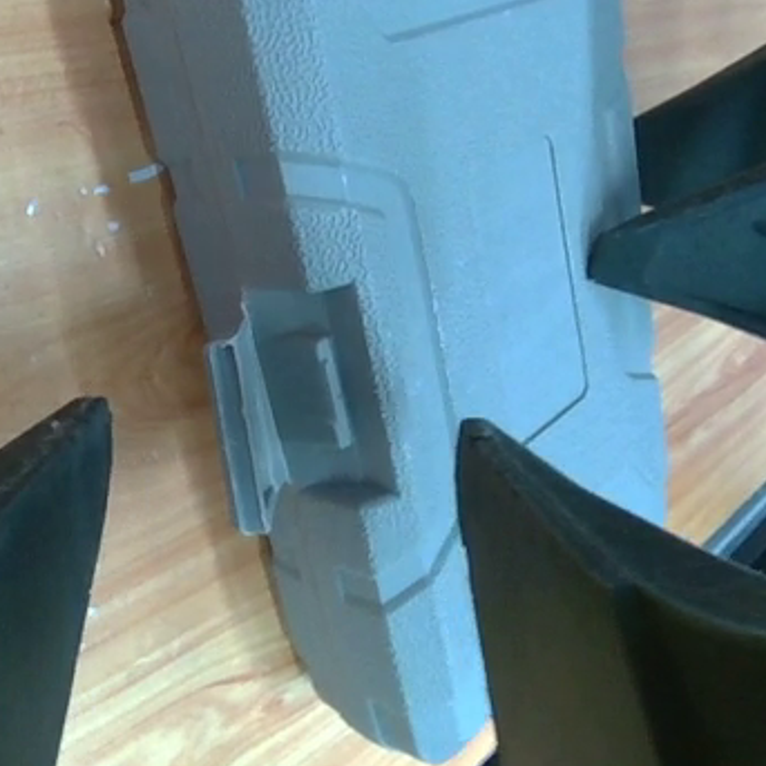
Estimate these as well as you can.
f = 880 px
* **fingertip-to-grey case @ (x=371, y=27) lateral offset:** Right by 1.5 cm.
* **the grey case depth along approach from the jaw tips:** 5.8 cm.
